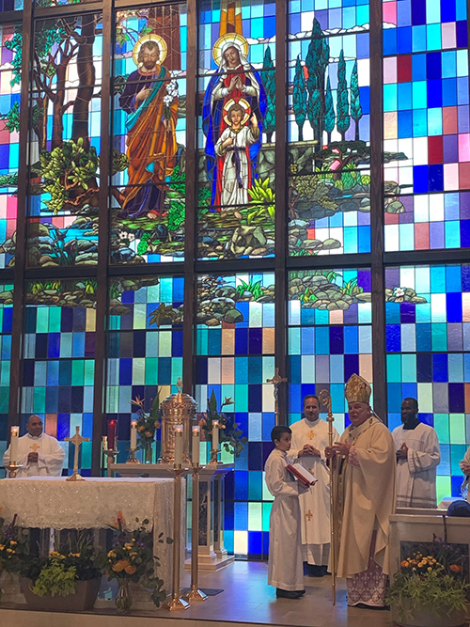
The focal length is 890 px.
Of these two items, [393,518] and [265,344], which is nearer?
[393,518]

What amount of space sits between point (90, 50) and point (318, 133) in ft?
11.7

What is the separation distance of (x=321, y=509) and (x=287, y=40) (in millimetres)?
6142

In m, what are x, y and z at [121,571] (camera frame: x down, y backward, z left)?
(1.99, -6.86, 0.88)

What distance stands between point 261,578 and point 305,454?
4.49 feet

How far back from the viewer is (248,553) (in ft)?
34.6

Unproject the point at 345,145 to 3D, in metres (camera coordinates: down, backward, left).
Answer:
(-2.14, -11.26, -1.40)

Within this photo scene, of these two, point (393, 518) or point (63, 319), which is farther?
point (63, 319)

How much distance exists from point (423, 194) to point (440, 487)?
139 inches

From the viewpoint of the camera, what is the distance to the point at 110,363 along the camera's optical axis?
11477 millimetres

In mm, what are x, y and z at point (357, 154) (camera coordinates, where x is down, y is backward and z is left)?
(-2006, -11195, -1549)

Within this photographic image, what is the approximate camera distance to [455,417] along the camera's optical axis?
33.7 ft

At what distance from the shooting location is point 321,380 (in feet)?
35.4

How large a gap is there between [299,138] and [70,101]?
333cm

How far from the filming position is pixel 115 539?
7070 millimetres

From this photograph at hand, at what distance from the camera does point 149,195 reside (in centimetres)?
1182

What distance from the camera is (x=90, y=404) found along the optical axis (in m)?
11.4

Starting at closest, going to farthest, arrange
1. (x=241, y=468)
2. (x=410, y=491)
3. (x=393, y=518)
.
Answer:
(x=393, y=518) < (x=410, y=491) < (x=241, y=468)

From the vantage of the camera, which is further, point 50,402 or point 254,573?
point 50,402

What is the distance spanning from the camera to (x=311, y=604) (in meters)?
7.29

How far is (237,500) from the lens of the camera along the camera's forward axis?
10.8m

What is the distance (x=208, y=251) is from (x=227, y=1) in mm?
3489

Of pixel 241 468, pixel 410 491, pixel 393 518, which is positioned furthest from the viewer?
pixel 241 468
